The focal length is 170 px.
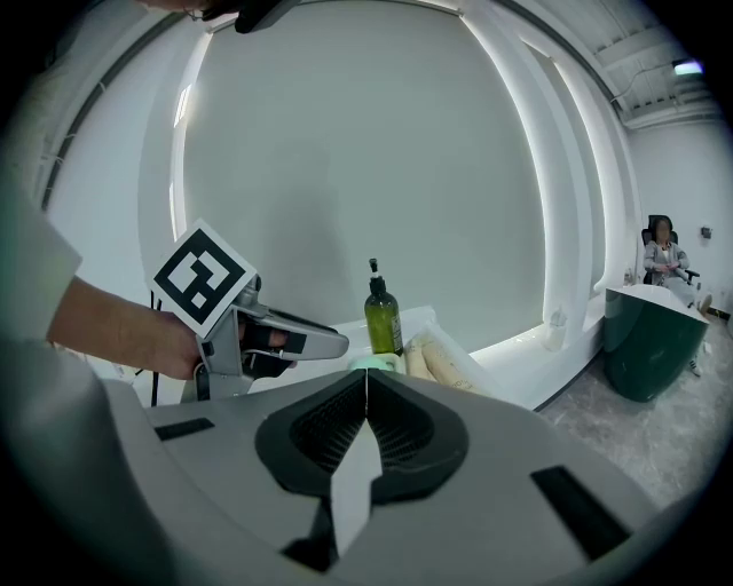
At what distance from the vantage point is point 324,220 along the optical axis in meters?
0.50

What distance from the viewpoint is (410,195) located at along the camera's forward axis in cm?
51.0

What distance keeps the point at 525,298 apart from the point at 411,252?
612 mm

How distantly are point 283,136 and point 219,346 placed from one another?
0.65 meters

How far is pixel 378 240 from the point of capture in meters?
0.53

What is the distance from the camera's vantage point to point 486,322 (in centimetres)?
64.1

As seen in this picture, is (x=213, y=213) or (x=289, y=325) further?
(x=213, y=213)

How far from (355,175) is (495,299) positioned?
2.309 ft

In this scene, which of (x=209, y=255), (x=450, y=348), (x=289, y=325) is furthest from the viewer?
(x=450, y=348)

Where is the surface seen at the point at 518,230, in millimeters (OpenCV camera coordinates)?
(630, -247, 566)

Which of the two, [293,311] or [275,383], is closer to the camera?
[275,383]

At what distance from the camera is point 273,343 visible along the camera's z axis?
14.1 centimetres

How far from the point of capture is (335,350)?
0.18m

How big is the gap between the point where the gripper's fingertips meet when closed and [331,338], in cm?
7.1

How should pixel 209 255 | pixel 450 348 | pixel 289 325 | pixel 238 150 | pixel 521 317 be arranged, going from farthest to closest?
pixel 521 317 → pixel 238 150 → pixel 450 348 → pixel 289 325 → pixel 209 255

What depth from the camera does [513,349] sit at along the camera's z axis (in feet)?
2.05

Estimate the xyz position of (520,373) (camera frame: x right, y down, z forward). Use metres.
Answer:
(0.621, 0.340, 0.523)

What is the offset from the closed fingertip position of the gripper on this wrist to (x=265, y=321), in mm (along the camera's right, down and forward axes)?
(-78, -27, 25)

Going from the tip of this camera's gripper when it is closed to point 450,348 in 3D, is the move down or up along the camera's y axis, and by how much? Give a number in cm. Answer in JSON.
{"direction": "down", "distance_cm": 4.5}

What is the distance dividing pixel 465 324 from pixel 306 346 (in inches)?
26.06

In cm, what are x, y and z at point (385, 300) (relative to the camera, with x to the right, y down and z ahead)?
(3.0, 1.8, 28.4)

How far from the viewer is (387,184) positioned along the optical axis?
496mm

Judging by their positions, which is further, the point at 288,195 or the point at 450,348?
the point at 288,195

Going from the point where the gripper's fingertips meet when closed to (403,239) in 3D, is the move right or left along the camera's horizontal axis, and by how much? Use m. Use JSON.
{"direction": "right", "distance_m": 0.125}

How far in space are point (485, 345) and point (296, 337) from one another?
0.81 meters

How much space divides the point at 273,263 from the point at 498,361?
93.9 centimetres

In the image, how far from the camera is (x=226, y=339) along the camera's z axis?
0.11 metres
